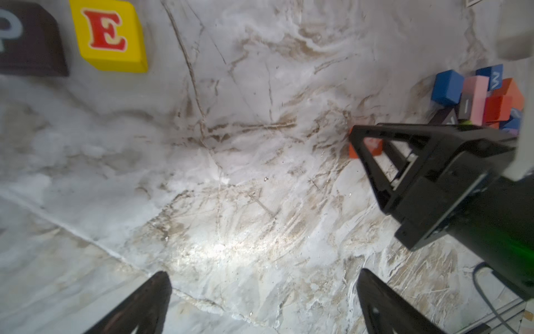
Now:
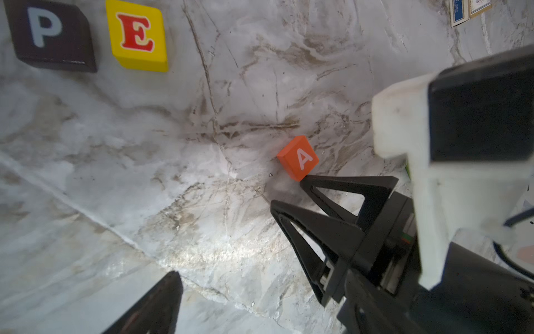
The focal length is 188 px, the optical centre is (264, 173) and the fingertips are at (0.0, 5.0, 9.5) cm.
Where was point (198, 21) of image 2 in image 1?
[179, 14]
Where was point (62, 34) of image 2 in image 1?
[24, 36]
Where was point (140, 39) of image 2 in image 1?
[111, 37]
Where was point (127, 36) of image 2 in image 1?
[95, 35]
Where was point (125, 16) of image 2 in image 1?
[91, 12]
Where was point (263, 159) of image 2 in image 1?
[257, 162]
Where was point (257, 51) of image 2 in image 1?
[246, 44]
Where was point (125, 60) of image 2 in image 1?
[95, 61]
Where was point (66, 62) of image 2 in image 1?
[30, 67]
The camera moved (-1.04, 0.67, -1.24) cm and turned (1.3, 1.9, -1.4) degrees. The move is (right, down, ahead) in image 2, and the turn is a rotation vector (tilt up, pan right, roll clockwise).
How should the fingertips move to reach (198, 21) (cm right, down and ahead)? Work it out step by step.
Same point in image 1: (179, 14)
Lens distortion: small
With the camera's turn undone = (179, 14) rotated by (-1.3, -1.9, 1.4) degrees = (177, 17)
Disparity in x = 177 - 198 = -21 px
Pixels from centre = 177 - 264 = -87 px
Depth = (focal length * move right - pixels from centre * move ahead) / disparity = (188 * (-1.04) - (-87) * (-1.24)) / (-21) = (-195.52 - 107.88) / (-21) = -303.4 / (-21) = 14.4 cm
Right of the camera ~ -5.0 cm
Down from the camera ~ -10.9 cm
Offset = (right, down, depth) - fingertips = (-5.0, -10.9, 14.4) - (0.0, 5.0, 9.5) = (-5.0, -15.9, 4.9) cm
Between the fingers? no
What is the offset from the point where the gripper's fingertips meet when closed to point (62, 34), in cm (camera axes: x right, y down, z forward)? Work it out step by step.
Same point in image 1: (24, 36)
Lens distortion: small
With the camera's turn undone = (24, 36) rotated by (-1.3, -1.9, 1.4) degrees = (15, 31)
Disparity in x = 15 - 62 = -47 px
Pixels from centre = 15 - 264 = -249 px
Depth = (focal length * move right - pixels from centre * move ahead) / disparity = (188 * (-1.04) - (-249) * (-1.24)) / (-47) = (-195.52 - 308.76) / (-47) = -504.28 / (-47) = 10.7 cm
Right of the camera ~ -11.4 cm
Down from the camera ~ -7.4 cm
Offset = (right, down, depth) - fingertips = (-11.4, -7.4, 10.7) - (0.0, 5.0, 9.5) = (-11.4, -12.4, 1.2) cm
Between the fingers? no
